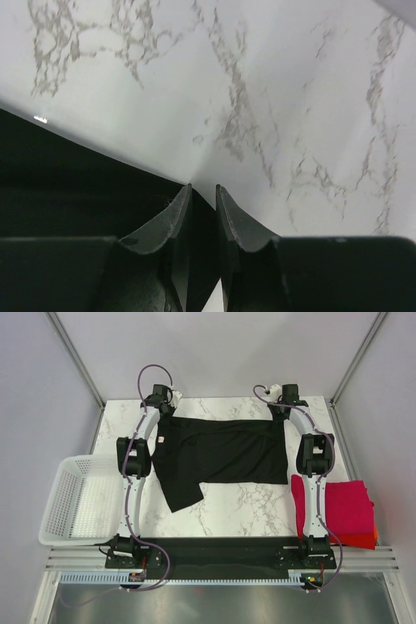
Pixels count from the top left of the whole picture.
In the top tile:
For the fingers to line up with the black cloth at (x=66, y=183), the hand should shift 7.4 centimeters left.
